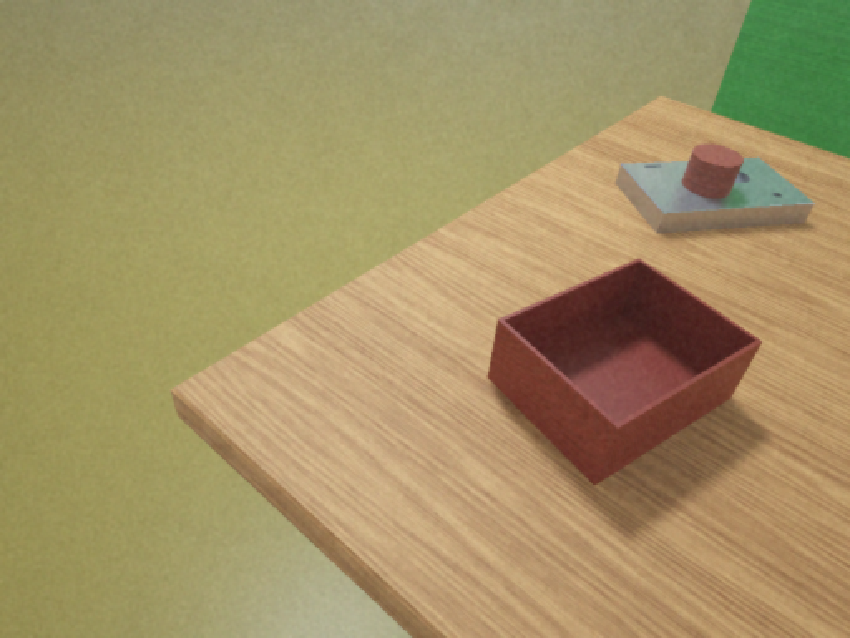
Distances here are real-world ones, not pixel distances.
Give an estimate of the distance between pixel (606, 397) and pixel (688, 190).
~11.1 in.

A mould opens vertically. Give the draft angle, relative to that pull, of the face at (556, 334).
~1 deg.

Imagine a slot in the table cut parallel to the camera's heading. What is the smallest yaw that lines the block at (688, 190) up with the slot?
~75 deg.

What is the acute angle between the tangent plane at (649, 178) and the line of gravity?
~90 deg.

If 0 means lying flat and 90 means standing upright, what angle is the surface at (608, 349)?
~0 deg.

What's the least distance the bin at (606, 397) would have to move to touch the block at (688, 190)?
~5.1 in.

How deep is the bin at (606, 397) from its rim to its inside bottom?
~2.0 in.

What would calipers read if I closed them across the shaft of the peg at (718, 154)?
~1.8 in.

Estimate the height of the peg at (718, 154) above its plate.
~1.3 in.

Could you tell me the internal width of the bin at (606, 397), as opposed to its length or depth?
~3.8 in.

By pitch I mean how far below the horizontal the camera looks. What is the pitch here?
~41 deg.

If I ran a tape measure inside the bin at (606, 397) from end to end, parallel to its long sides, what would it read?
~5.0 in.

